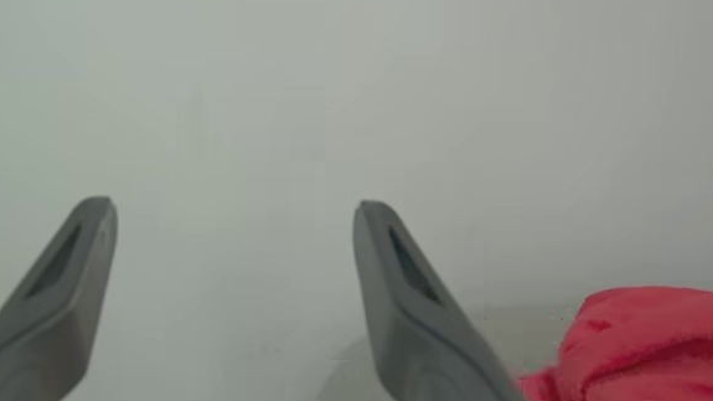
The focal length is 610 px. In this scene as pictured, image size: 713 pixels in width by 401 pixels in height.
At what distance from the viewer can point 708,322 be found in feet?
0.805

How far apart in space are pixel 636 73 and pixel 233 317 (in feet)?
1.421

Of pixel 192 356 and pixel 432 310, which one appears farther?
pixel 192 356

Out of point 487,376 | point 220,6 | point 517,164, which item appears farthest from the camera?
point 517,164

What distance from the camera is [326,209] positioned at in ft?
1.912

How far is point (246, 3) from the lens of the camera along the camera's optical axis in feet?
1.640

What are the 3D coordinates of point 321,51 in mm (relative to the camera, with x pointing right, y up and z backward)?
(-32, 128, -522)

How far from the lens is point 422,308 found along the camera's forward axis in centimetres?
8.9

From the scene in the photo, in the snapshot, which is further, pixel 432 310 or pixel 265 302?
pixel 265 302

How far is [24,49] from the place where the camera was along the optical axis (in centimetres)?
49.6

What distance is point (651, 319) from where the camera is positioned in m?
0.257

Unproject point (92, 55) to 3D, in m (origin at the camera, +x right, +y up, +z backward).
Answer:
(-0.235, 0.129, -0.504)

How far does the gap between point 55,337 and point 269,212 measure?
1.663 feet

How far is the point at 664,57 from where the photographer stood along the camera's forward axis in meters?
0.547

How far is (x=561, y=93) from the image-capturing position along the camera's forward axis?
55.5cm

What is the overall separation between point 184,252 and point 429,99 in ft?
0.908

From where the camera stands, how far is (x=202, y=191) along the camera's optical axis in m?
0.565

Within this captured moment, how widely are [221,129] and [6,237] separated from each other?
0.835 ft

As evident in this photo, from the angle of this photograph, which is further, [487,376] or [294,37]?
[294,37]

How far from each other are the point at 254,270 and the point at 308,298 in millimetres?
63

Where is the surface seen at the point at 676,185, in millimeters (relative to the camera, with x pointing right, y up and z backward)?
(281, 14, -597)

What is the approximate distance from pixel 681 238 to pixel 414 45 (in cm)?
31.4

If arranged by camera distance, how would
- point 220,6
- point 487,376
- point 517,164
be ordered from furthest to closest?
point 517,164 > point 220,6 > point 487,376
